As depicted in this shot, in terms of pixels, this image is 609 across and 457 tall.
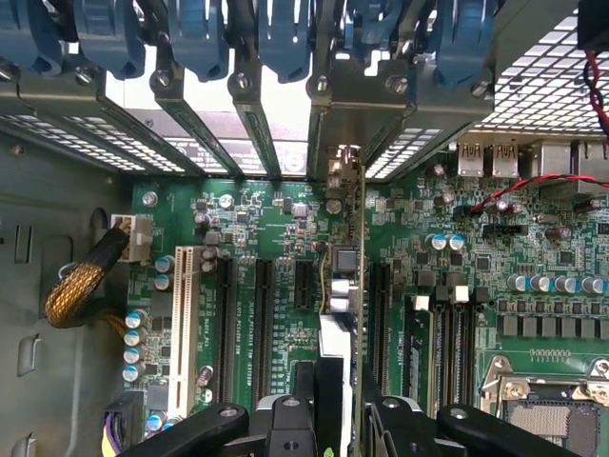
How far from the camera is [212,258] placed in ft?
0.650

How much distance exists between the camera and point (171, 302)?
20.1 cm

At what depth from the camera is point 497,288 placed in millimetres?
203

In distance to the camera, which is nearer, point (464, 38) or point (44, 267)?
point (464, 38)

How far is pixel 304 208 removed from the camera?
205 millimetres

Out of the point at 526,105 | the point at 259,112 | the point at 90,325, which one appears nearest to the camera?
the point at 259,112

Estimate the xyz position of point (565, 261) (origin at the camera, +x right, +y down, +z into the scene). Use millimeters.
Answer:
(144, 16, 204)

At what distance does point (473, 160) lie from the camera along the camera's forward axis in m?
0.190

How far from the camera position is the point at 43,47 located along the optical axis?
87mm

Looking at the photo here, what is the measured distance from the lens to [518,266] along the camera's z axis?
204mm

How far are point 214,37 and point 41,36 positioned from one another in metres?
0.041

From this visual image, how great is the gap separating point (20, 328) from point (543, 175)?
0.231m

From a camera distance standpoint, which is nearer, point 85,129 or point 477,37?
point 477,37

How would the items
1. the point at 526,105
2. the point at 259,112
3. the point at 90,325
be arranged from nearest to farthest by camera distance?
the point at 259,112 < the point at 526,105 < the point at 90,325

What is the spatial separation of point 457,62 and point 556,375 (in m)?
0.193

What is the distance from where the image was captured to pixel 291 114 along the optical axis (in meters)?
0.196

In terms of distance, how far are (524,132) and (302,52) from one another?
0.438 feet

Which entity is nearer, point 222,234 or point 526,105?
point 526,105

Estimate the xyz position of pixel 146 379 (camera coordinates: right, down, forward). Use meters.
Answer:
(-0.084, 0.078, 0.199)

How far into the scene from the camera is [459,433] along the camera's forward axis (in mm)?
87

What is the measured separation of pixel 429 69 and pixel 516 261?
150mm

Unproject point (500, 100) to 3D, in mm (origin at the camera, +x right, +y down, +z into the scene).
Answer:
(74, -49, 139)
